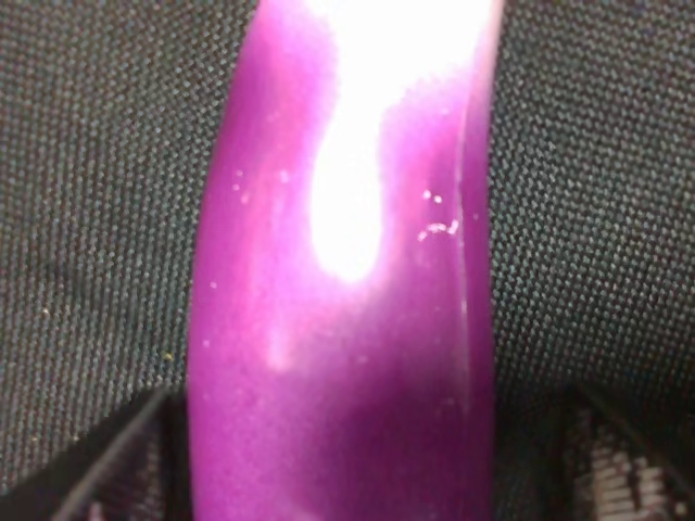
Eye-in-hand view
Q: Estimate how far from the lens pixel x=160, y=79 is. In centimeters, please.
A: 11.7 centimeters
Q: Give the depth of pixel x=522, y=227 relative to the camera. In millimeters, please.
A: 120 millimeters
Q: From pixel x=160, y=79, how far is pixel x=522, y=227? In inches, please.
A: 2.8 inches
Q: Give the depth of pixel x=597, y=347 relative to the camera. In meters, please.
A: 0.125 meters
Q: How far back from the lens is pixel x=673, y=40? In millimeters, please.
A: 113 millimeters
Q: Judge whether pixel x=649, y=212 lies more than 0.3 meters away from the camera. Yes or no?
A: No
